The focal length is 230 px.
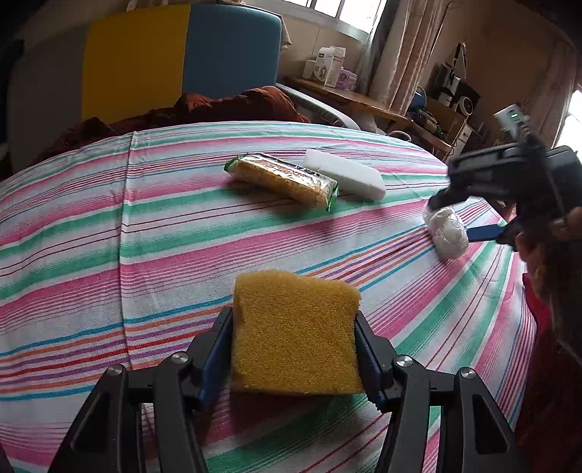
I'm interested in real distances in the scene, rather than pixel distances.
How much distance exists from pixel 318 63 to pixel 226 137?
1.07m

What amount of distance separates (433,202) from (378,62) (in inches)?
58.89

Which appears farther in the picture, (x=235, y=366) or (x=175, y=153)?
(x=175, y=153)

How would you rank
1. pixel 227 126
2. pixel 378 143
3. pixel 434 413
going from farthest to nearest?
pixel 378 143, pixel 227 126, pixel 434 413

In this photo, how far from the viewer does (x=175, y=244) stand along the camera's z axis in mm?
143

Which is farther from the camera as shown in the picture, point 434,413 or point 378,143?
point 378,143

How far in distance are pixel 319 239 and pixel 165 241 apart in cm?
11.5

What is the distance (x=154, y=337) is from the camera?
9.5 cm

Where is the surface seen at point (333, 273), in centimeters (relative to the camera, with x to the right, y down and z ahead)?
(3.0, 2.5, 15.9)

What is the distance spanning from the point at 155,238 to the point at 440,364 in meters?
0.22

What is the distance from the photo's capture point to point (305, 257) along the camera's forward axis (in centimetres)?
16.4

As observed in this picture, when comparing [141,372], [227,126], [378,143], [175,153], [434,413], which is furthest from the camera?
[378,143]

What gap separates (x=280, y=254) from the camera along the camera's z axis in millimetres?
160

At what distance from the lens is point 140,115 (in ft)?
1.88

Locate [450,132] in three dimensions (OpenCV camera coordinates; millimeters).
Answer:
(1357, -919, 1502)

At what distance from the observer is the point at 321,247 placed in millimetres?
176

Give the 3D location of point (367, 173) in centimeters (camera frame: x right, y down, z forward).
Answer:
(9.0, -7.6, 26.0)

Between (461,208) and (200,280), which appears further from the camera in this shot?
(461,208)

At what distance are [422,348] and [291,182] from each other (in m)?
0.17

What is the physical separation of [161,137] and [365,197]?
273mm

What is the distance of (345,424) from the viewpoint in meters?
0.08

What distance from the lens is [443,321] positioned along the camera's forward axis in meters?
0.15

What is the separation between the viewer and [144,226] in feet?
0.48
